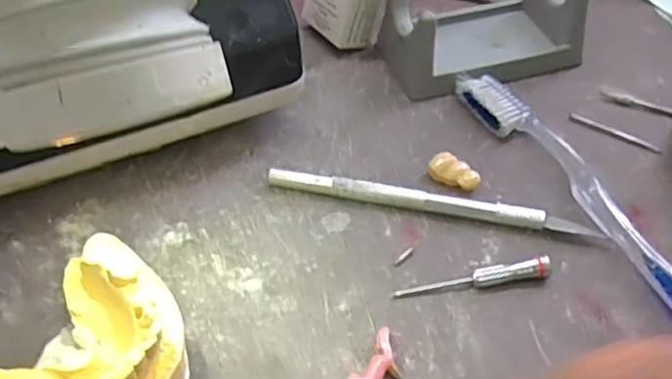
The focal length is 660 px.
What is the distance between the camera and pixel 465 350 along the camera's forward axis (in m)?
0.234

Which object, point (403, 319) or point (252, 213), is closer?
point (403, 319)

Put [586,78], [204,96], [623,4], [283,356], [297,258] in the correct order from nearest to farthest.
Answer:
1. [204,96]
2. [283,356]
3. [297,258]
4. [586,78]
5. [623,4]

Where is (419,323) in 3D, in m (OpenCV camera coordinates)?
(0.030, 0.049, 0.241)

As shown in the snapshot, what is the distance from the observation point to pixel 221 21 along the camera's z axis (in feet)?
0.885

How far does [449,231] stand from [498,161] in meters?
0.048

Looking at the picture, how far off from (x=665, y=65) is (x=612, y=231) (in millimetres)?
133

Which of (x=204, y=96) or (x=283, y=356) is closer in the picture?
(x=204, y=96)

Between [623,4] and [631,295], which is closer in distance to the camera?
[631,295]

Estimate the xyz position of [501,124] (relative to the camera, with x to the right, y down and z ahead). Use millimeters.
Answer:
(76, -30, 303)

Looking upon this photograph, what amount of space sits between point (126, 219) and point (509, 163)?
16.8 centimetres

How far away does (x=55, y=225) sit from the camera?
0.890ft

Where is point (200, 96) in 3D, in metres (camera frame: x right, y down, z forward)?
(-0.036, -0.025, 0.175)

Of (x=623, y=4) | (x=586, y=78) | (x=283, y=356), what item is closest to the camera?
(x=283, y=356)

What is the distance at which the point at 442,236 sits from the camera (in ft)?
0.880

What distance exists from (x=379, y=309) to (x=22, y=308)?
13.2 cm

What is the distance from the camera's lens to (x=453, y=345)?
23.5 centimetres

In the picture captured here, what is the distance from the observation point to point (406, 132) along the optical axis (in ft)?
1.020

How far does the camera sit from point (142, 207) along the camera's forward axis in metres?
0.279

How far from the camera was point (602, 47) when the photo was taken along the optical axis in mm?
357

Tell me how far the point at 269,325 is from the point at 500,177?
0.402 ft

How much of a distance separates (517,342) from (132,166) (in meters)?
0.178

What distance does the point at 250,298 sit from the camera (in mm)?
248
